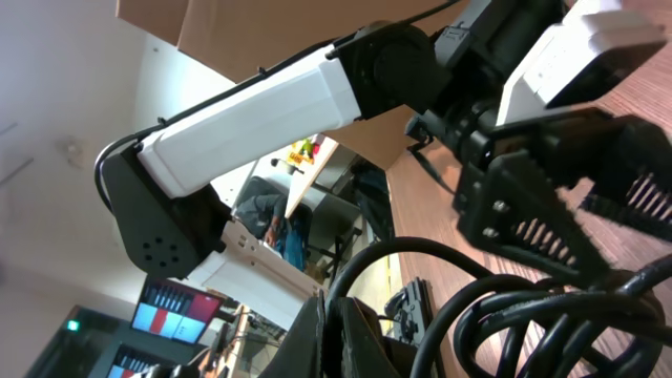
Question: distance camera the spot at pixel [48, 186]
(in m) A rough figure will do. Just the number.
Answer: 3.01

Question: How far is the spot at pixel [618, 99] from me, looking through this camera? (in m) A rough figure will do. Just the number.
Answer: 0.39

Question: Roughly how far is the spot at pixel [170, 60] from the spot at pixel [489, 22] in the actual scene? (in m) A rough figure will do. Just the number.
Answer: 2.61

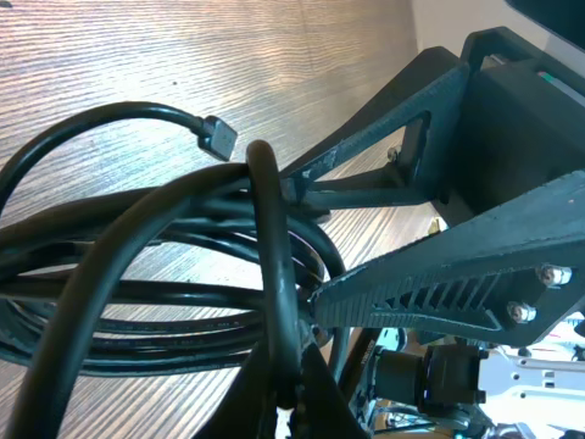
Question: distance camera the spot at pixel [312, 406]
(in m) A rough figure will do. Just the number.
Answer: 0.06

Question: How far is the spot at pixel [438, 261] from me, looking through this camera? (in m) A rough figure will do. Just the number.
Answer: 0.10

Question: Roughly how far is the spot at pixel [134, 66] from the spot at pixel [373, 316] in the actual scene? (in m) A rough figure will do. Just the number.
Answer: 0.22

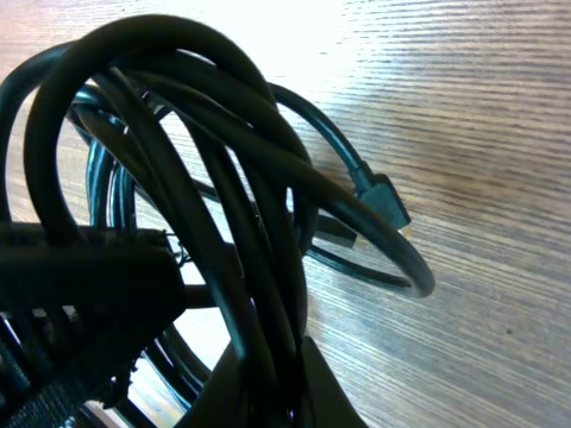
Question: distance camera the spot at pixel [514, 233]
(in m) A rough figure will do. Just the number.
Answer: 0.15

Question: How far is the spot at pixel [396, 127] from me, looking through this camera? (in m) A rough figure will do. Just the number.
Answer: 0.16

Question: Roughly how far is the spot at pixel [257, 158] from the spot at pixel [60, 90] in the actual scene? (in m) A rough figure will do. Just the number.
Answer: 0.04

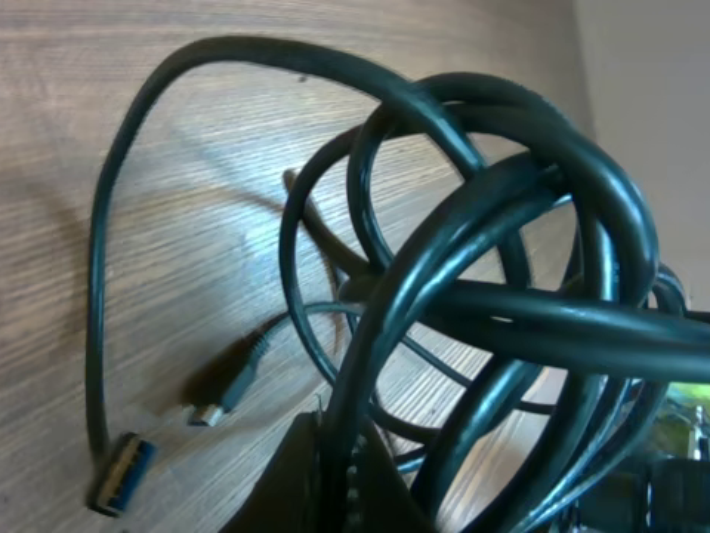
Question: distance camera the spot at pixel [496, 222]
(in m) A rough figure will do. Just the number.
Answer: 0.08

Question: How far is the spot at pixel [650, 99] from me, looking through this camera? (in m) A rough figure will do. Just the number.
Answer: 0.80

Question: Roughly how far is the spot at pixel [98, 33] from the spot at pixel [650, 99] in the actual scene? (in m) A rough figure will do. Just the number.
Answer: 0.87

